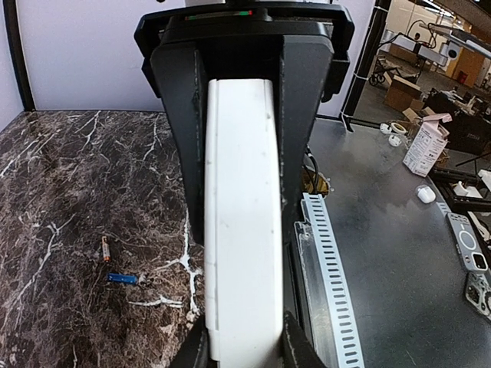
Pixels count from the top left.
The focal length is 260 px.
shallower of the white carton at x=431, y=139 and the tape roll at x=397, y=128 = white carton
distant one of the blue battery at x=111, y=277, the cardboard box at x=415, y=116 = cardboard box
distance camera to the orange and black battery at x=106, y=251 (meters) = 0.336
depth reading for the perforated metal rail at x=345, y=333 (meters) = 0.295
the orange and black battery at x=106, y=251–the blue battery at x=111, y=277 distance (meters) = 0.043
